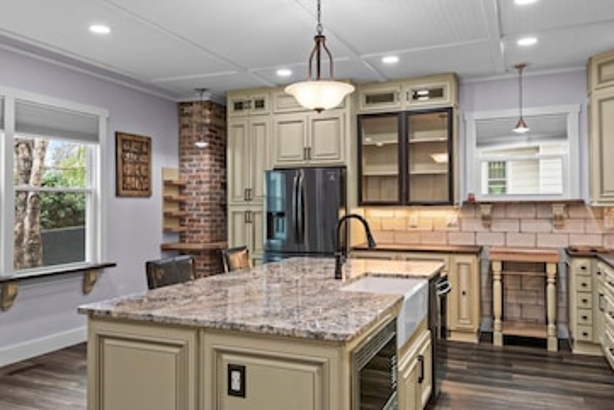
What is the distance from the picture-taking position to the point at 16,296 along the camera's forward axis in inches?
177

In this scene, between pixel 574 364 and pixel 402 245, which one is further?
pixel 402 245

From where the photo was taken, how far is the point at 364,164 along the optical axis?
579cm

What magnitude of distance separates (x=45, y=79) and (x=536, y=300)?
5186 millimetres

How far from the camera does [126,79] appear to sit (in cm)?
558

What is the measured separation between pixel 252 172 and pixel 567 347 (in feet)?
11.9

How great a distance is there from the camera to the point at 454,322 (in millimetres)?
5200

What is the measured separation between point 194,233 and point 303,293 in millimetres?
3748

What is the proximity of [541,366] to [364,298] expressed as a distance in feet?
8.81

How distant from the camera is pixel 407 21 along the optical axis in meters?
3.83

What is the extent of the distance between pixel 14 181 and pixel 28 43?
3.83 feet

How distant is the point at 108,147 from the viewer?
5.44 m

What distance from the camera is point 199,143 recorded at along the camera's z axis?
621cm

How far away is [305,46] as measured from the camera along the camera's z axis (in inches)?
174

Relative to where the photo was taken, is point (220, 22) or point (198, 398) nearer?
point (198, 398)

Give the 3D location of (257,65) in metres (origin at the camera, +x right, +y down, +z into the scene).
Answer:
(-0.47, -1.32, 5.00)

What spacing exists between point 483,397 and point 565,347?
1.72m

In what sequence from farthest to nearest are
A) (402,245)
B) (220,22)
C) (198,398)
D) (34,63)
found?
(402,245) > (34,63) > (220,22) > (198,398)

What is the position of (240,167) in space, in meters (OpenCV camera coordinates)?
(-0.77, -0.43, 6.06)

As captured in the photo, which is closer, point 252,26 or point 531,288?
point 252,26

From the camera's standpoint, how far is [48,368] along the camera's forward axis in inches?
170

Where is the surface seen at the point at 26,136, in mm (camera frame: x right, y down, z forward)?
(-2478, -600, 4615)

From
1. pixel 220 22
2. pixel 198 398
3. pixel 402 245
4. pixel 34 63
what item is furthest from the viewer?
pixel 402 245
